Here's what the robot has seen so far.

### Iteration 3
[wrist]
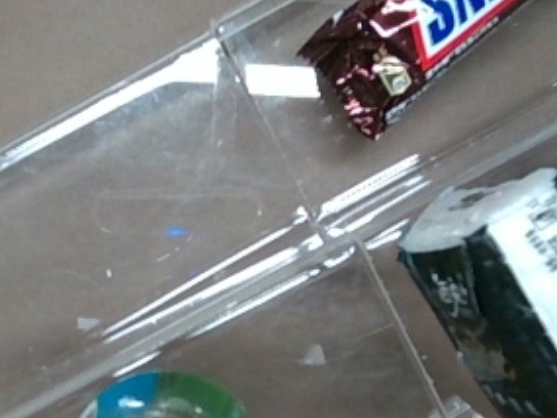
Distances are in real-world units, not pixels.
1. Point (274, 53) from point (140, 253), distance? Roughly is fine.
Measured point to point, point (274, 53) and point (140, 253) are 4 in apart.

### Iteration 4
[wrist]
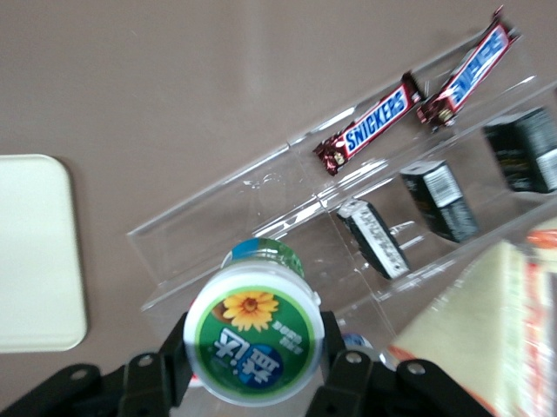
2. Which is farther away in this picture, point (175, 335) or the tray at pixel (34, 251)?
Of point (175, 335) and the tray at pixel (34, 251), the one with the larger depth is the tray at pixel (34, 251).
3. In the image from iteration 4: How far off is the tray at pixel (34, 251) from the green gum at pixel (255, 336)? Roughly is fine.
The distance from the green gum at pixel (255, 336) to the tray at pixel (34, 251) is 18 in.
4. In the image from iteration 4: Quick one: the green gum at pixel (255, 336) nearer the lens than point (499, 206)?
yes
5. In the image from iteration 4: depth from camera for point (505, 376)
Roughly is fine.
The camera depth at point (505, 376) is 8 in.
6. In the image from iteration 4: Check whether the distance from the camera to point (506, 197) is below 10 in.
no
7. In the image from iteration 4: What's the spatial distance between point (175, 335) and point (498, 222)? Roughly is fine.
Straight-line distance, point (175, 335) to point (498, 222): 17 in.
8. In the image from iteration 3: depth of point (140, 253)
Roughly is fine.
By my estimate, point (140, 253) is 11 in from the camera.
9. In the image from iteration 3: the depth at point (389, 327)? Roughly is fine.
Looking through the camera, point (389, 327) is about 12 in away.
